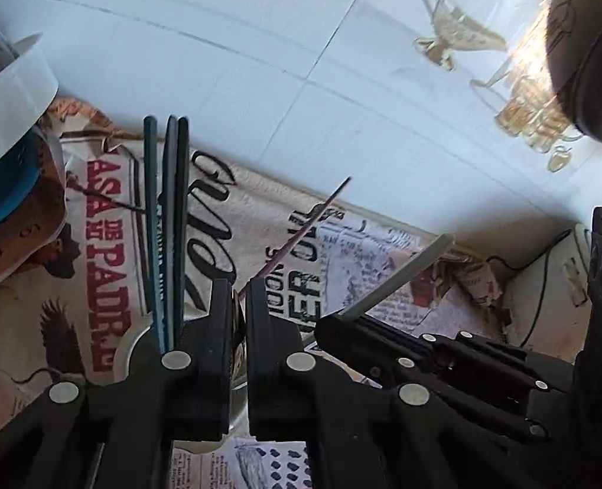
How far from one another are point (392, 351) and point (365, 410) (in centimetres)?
7.7

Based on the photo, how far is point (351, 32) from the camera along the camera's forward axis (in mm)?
278

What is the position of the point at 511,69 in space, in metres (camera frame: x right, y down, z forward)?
(0.234, -0.173, 0.309)

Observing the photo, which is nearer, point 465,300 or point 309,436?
point 309,436

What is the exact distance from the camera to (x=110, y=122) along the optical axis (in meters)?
0.31

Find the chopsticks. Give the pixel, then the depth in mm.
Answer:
(167, 220), 184 mm

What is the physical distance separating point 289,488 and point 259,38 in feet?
1.32

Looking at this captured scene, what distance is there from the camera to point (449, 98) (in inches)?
13.40

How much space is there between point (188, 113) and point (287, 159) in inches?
4.71

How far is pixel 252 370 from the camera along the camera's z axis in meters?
0.08

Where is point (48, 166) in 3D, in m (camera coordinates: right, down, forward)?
(-0.207, -0.060, 0.243)

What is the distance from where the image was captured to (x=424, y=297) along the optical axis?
51.0cm

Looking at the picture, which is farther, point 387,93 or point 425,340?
point 387,93

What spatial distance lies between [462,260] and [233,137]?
0.39m

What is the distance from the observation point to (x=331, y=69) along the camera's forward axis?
0.31 metres

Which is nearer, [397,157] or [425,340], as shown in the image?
[425,340]

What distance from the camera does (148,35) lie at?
0.850 ft

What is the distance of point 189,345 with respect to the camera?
89 millimetres
